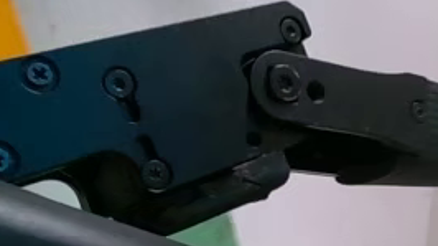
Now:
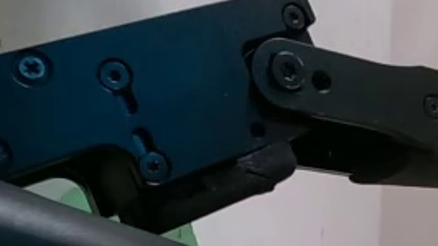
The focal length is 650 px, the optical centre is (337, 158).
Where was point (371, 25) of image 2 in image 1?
[430, 38]
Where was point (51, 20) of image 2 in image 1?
[107, 9]
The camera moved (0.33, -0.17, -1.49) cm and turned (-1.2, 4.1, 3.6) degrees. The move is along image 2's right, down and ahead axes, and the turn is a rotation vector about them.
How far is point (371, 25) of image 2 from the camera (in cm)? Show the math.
Match in image 1: (430, 38)
Lens distortion: small
With the camera's turn undone = (430, 38) rotated by (1.2, -4.1, -3.6) degrees = (375, 21)
Parallax in x = 375 - 371 = 4 px, too small to triangulate
Estimated depth: about 69.0 cm
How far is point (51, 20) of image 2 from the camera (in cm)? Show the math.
Match in image 1: (107, 9)
Lens distortion: small
With the camera's turn undone = (107, 9) rotated by (1.2, -4.1, -3.6) degrees = (42, 7)
Parallax in y = 7 - 20 = -13 px
Pixels from centre = 7 - 158 = -151 px
Depth = (focal length * move down - pixels from centre * move ahead) / parallax = (650 * (-0.17) - (-151) * (-1.49)) / (-13) = (-110.5 - 224.99) / (-13) = -335.49 / (-13) = 25.8 cm
